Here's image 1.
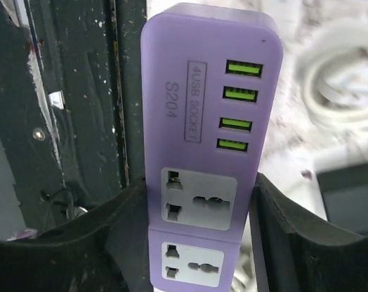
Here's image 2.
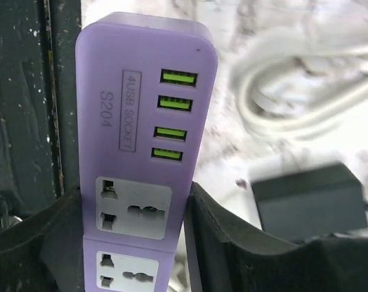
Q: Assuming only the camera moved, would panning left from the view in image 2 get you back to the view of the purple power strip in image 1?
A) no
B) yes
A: B) yes
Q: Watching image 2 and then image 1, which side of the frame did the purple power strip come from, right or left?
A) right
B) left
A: B) left
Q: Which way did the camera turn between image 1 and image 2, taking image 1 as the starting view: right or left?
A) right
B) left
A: A) right
